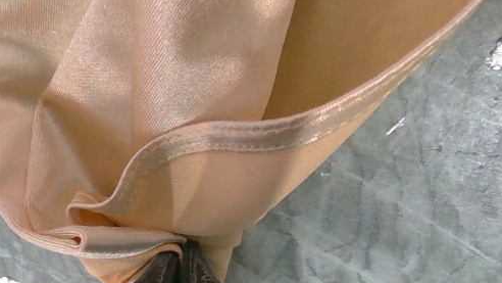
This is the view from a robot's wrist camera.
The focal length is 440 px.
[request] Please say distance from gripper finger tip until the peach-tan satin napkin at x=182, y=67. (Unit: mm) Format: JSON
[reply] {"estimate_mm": 66}
